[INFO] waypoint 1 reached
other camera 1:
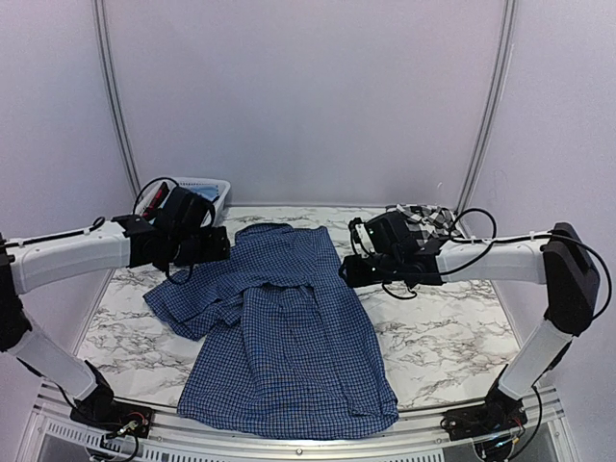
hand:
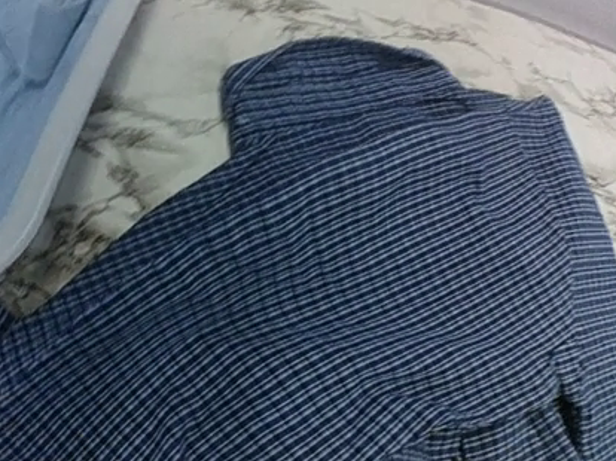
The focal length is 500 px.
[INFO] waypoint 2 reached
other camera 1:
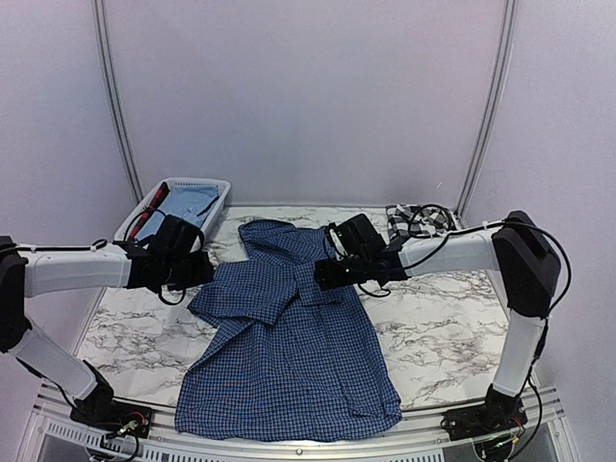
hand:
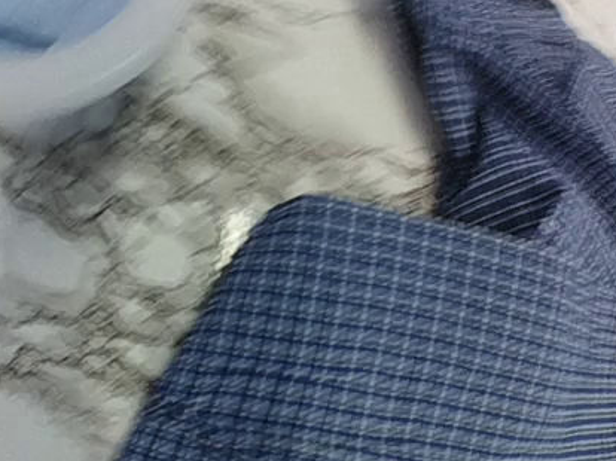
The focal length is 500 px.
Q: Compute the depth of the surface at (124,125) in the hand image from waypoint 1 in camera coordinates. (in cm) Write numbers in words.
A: Twenty-nine centimetres.
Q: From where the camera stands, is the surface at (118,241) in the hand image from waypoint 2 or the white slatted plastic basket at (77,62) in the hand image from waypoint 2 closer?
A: The white slatted plastic basket at (77,62) in the hand image from waypoint 2.
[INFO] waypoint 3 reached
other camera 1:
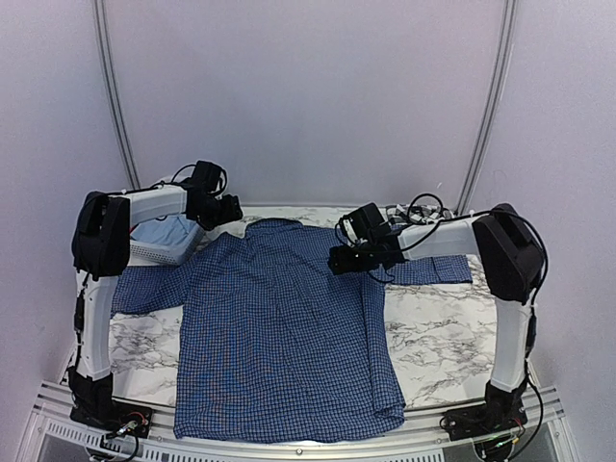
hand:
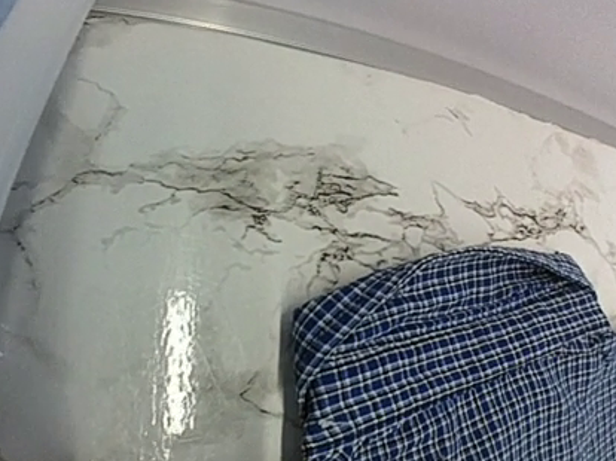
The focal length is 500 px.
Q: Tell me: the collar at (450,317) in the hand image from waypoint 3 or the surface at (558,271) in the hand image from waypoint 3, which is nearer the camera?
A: The collar at (450,317) in the hand image from waypoint 3.
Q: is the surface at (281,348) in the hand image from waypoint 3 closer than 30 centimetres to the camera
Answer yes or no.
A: Yes.
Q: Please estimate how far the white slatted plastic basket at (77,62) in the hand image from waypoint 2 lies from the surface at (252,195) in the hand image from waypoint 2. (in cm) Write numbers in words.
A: Twelve centimetres.
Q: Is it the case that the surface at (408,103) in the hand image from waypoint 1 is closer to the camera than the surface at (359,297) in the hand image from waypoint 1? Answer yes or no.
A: No.
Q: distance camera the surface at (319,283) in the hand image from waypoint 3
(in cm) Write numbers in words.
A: Twenty centimetres.
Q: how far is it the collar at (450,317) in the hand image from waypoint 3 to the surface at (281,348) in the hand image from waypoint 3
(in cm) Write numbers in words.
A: Seven centimetres.
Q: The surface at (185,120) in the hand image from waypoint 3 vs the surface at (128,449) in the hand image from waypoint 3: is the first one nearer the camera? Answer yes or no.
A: No.
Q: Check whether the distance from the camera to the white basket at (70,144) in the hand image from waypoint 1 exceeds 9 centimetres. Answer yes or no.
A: Yes.
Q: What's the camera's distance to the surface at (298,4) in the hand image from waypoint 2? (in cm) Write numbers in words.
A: Twenty-five centimetres.
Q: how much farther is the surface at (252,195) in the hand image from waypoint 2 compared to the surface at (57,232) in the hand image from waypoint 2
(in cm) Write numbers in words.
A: Three centimetres.
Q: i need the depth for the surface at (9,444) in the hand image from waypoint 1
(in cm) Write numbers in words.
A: Eighteen centimetres.
